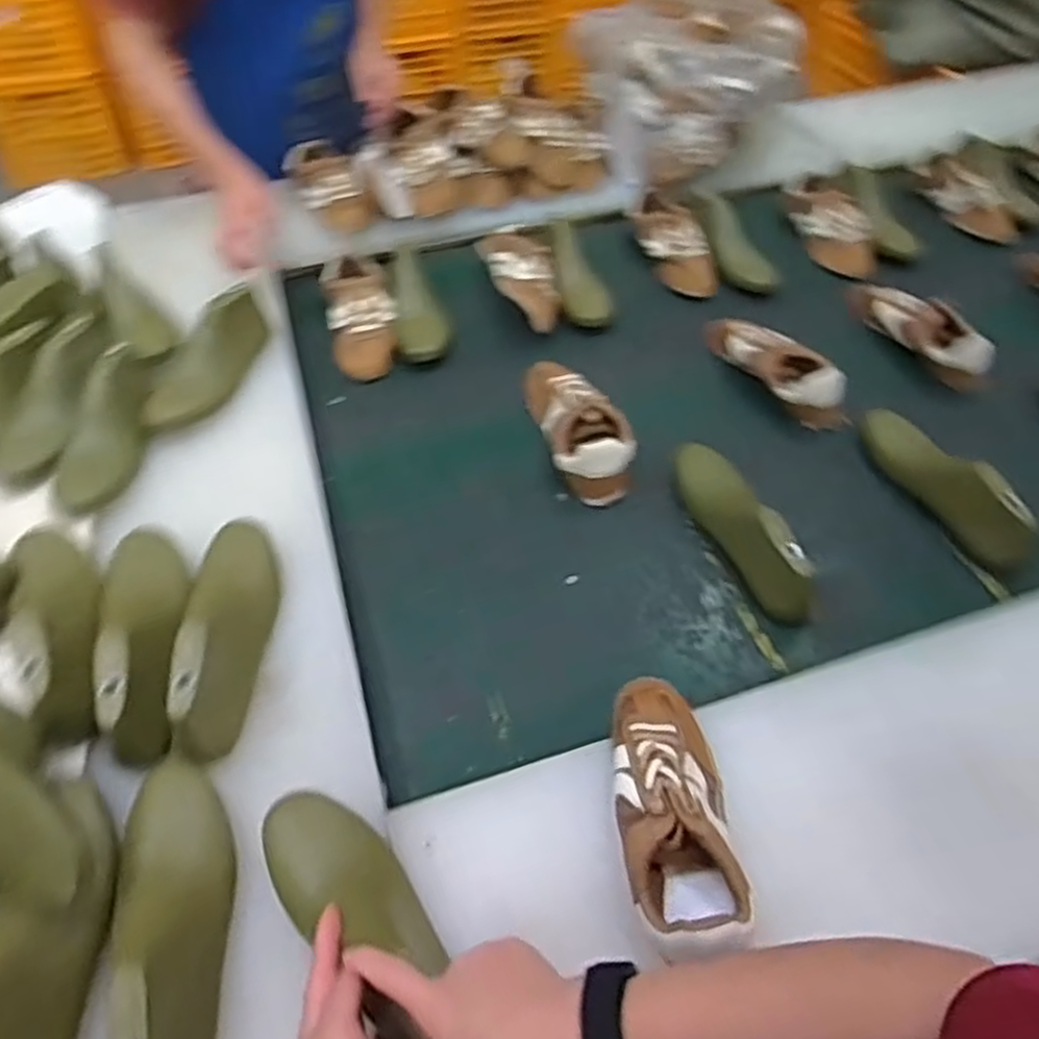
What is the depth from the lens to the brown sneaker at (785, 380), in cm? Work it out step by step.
Edge pixels: (716, 320), (842, 424)
Physical size across the line of sight ≈ 21.2 cm
Size in pixels = √((842 − 716)² + (424 − 320)²) = 163 px
Focal length ≈ 800 px
Distance = focal length × physical size ÷ size in pixels = 800 × 21.2 ÷ 163 = 104.0 cm
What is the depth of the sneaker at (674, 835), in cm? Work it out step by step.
Edge pixels: (633, 680), (708, 953)
Physical size across the line of sight ≈ 21.5 cm
Size in pixels = √((708 − 633)² + (953 − 680)²) = 283 px
Distance = focal length × physical size ÷ size in pixels = 800 × 21.5 ÷ 283 = 60.8 cm
